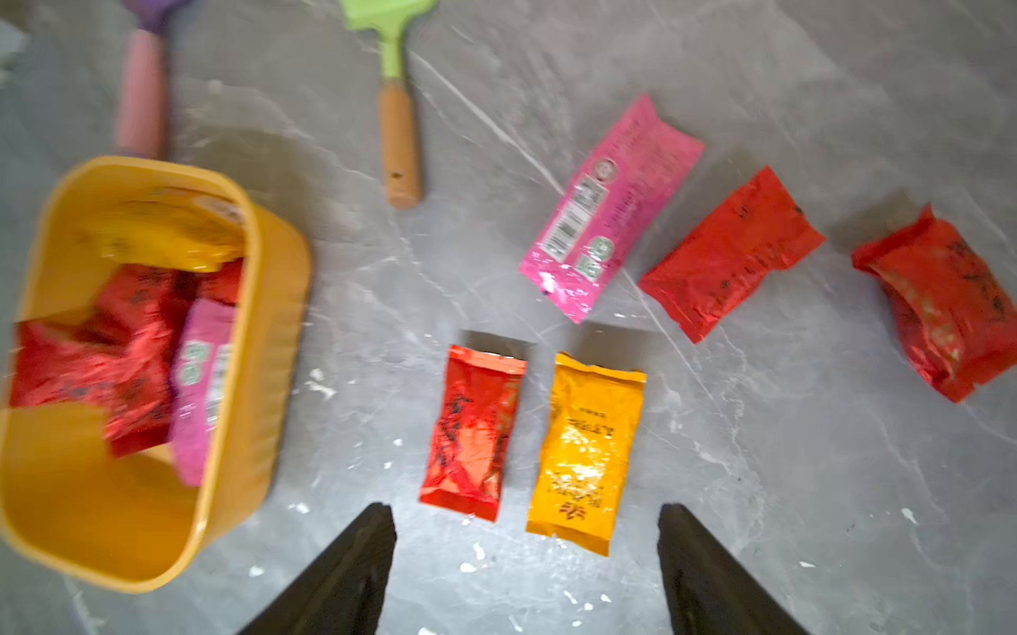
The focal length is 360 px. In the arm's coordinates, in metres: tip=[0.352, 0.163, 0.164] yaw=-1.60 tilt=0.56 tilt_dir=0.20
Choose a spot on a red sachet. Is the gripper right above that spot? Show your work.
Red sachet: at (473, 434)
Going straight down, the gripper lands at: (546, 426)
Offset right in the image ~ -0.046 m
Offset up in the image ~ -0.007 m
Image right, in the arm's axes = (cos(yaw), sin(yaw)) = (cos(-1.60), sin(-1.60)) = (-0.029, -1.000)
Image up, in the arm's axes = (-sin(yaw), cos(yaw)) = (1.000, -0.029)
Move = offset right * image right + offset up * image up = -0.046 * (-0.029, -1.000) + (-0.007) * (1.000, -0.029) = (-0.006, 0.046) m
Target = tip + move = (0.352, 0.163) + (-0.006, 0.046) = (0.346, 0.209) m
Distance to move = sqrt((-0.006)**2 + 0.046**2) = 0.046 m
Lined up (within 0.02 m)? 0.046 >= 0.02, so no
